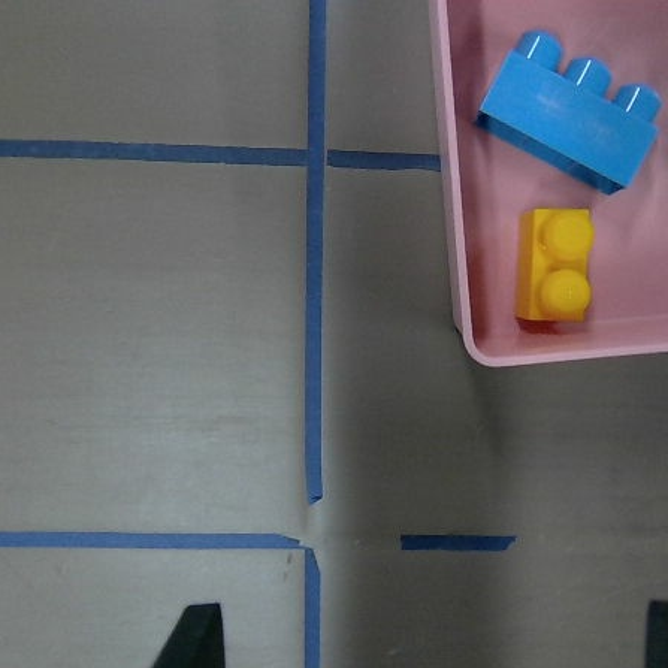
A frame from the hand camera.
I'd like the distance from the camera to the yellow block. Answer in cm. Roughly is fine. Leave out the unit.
37

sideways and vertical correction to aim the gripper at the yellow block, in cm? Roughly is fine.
right 8, up 10

